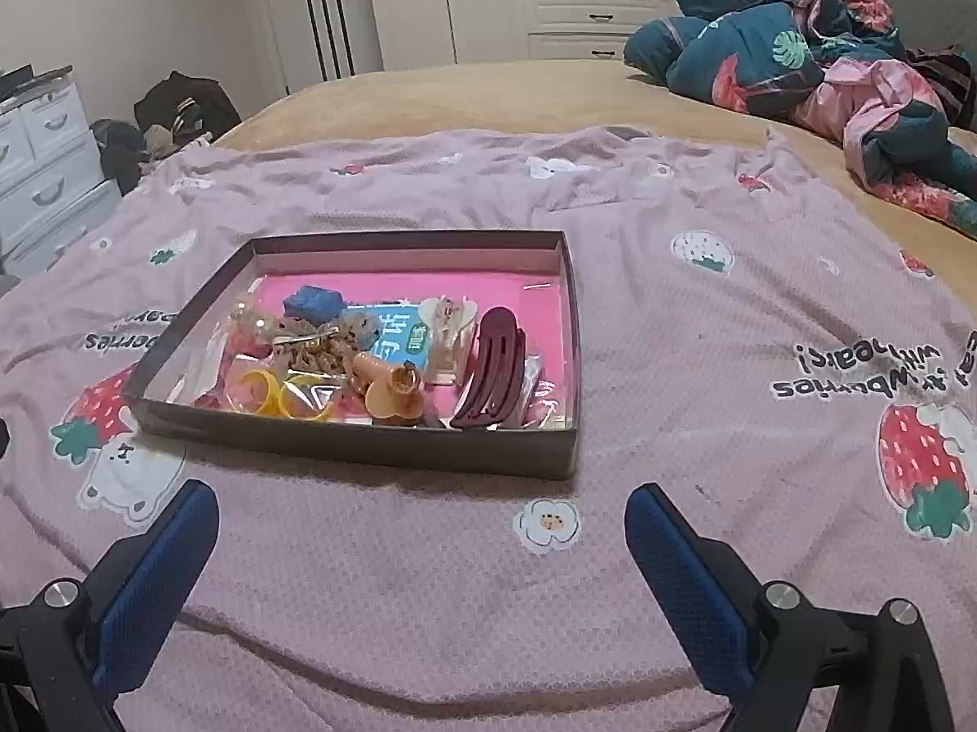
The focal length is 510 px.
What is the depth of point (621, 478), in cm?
25.5
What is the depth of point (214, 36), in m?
2.441
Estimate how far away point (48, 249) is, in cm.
121.3
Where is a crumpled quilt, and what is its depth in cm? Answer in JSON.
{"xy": [795, 30], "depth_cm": 70.1}
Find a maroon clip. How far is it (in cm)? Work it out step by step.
Pixel: (492, 367)
Edges: (471, 365), (524, 381)
Size in pixels = sqrt((524 - 471)^2 + (381 - 365)^2) = 55 px
True size ≈ 3.5 cm
Distance = focal length * true size / size in pixels = 510 * 3.5 / 55 = 32.5 cm
